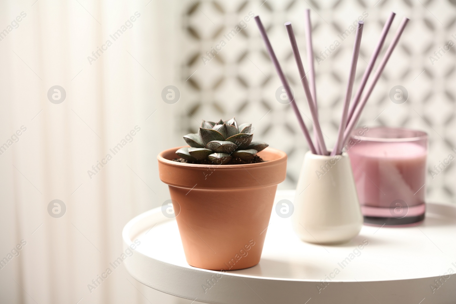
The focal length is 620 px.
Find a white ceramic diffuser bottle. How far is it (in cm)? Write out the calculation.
Position in the image: (326, 200)
Endpoints: (325, 155), (328, 243)
Size in pixels = √((328 − 325)² + (243 − 155)²) = 88 px
Physical size ≈ 7.8 cm
Depth = focal length × physical size / size in pixels = 620 × 7.8 / 88 = 55.0 cm
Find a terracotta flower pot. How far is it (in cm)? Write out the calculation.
Position in the image: (223, 208)
Endpoints: (203, 268), (265, 148)
Size in pixels = √((265 − 203)² + (268 − 148)²) = 135 px
Physical size ≈ 10.6 cm
Depth = focal length × physical size / size in pixels = 620 × 10.6 / 135 = 48.7 cm
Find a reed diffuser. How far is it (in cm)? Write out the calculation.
Position in the image: (320, 162)
Endpoints: (322, 243), (359, 22)
Size in pixels = √((359 − 322)² + (243 − 22)²) = 224 px
Physical size ≈ 20.0 cm
Depth = focal length × physical size / size in pixels = 620 × 20.0 / 224 = 55.4 cm
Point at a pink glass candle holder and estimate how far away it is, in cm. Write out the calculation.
Position in the image: (389, 174)
Endpoints: (383, 127), (398, 224)
Size in pixels = √((398 − 383)² + (224 − 127)²) = 98 px
Physical size ≈ 9.5 cm
Depth = focal length × physical size / size in pixels = 620 × 9.5 / 98 = 60.1 cm
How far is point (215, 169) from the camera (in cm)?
47.3
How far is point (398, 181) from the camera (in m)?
0.594
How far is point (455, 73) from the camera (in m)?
0.730
